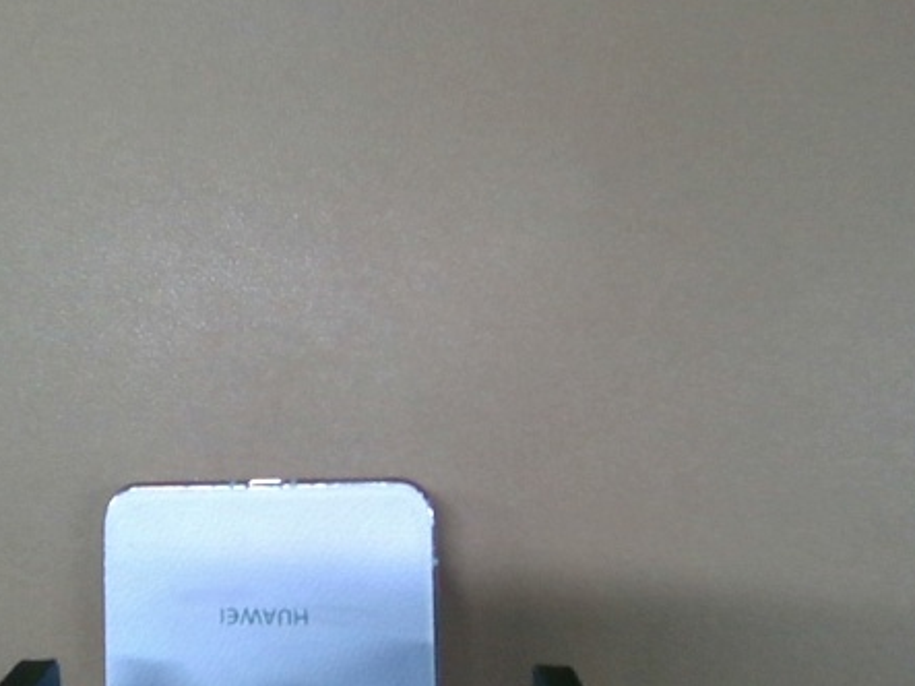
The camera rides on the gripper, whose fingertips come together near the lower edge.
<question>camera to the squarish pale lilac phone at (271, 676) distance pls
Answer in a sentence.</question>
<answer>Seen from the camera, the squarish pale lilac phone at (271, 676) lies at a depth of 17.6 cm.</answer>
